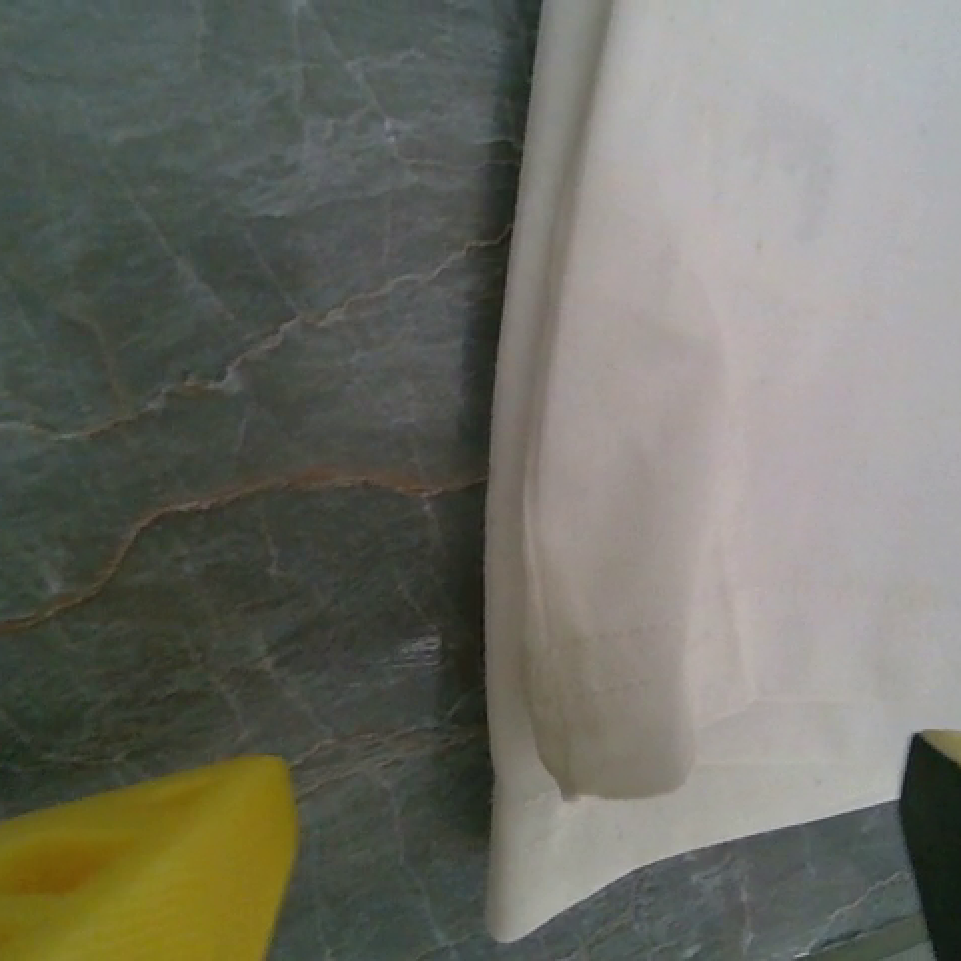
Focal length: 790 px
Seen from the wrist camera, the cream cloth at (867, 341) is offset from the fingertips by 50 millimeters right.
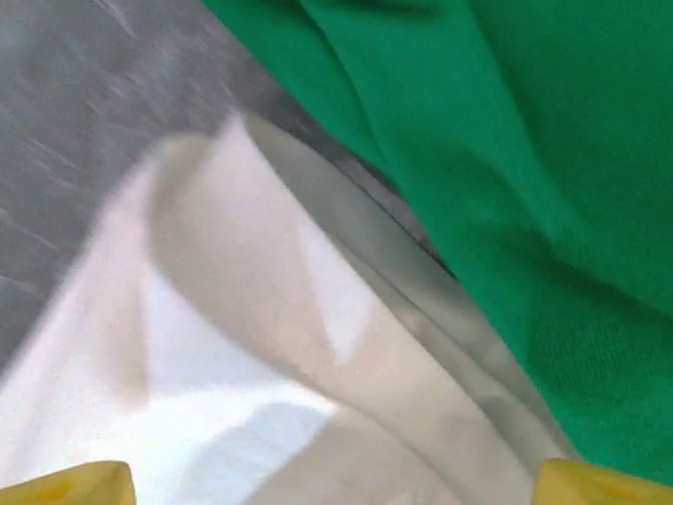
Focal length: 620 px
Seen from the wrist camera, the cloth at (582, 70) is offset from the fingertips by 38 millimeters right.
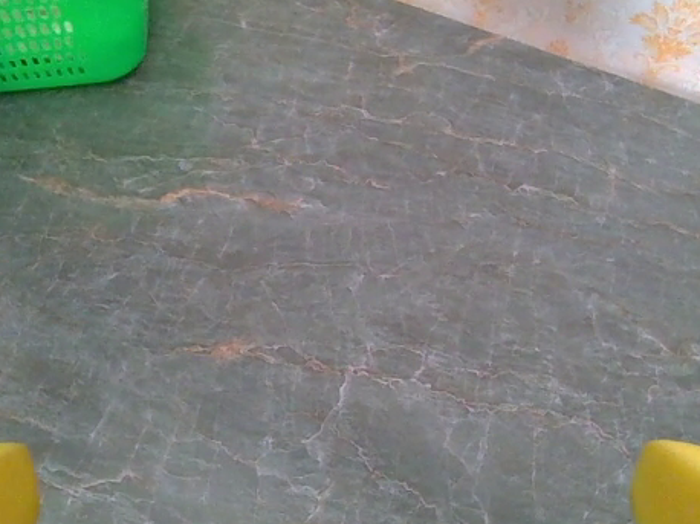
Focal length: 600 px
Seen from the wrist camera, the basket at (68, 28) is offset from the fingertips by 168 millimeters left.
